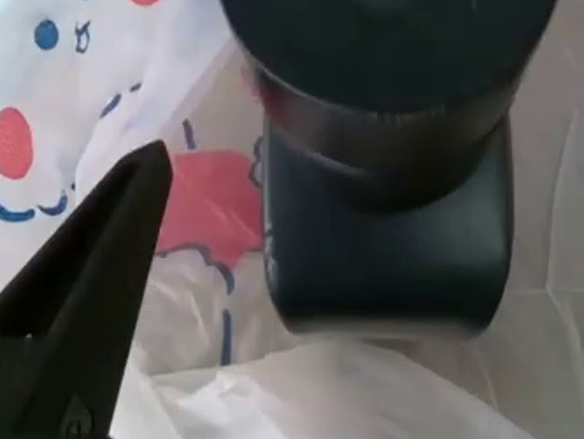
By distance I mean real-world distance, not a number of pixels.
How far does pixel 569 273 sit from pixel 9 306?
0.488 feet

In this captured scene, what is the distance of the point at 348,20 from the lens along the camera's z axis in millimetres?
68

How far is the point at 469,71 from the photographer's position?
6.5 cm

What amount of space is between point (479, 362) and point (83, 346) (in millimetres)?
120

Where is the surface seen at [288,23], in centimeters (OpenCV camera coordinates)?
(0.0, -2.4, 6.9)

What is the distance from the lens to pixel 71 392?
0.084 meters

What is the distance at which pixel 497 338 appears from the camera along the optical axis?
16.8cm

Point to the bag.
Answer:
(51, 81)

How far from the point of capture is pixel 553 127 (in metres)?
0.174

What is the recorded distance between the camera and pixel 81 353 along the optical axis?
3.40 inches

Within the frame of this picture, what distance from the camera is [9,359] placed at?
77 millimetres

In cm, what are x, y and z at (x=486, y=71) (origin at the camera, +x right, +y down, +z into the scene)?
(2.3, -1.8, 6.5)

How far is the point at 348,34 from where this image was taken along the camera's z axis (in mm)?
68

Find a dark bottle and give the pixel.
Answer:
[384, 100]
